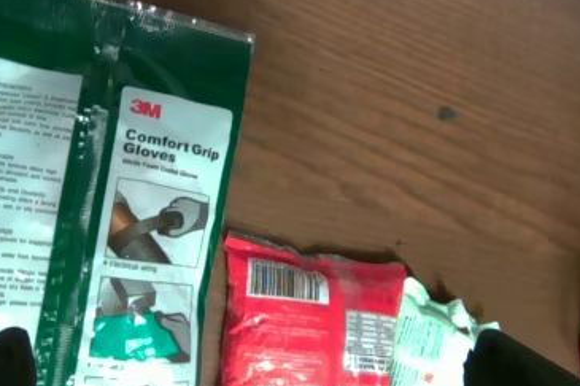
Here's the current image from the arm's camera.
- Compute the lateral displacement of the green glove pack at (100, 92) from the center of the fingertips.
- 72 millimetres to the left, more or less.
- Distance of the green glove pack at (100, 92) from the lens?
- I'd say 254 millimetres.
